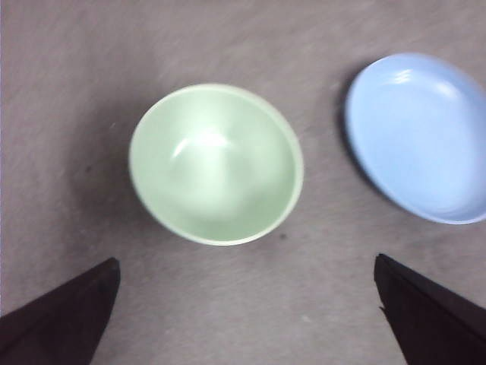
What is the distance that the fingertips are from the bowl at (217, 163)? Measure in centimeters.
Roughly 22.3cm.
After a 40cm push forward along its pointing axis, is the end effector still shy of the plate at (421, 138)?
no
Sideways, where's the plate at (421, 138) compared to the fingertips? Measure in centimeters.
It's 19.6cm to the right.
